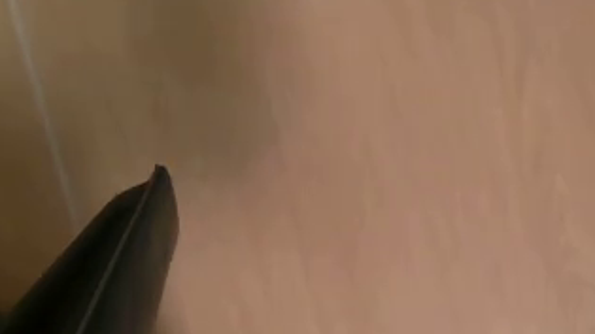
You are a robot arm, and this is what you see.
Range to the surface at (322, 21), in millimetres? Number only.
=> 694
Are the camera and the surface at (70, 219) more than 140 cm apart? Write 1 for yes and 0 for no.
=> 0
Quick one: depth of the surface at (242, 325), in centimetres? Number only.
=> 67.1
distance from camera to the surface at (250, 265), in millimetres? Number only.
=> 677
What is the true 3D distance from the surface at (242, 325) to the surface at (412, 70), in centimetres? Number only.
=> 33.8
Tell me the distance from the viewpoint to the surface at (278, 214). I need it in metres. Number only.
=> 0.680
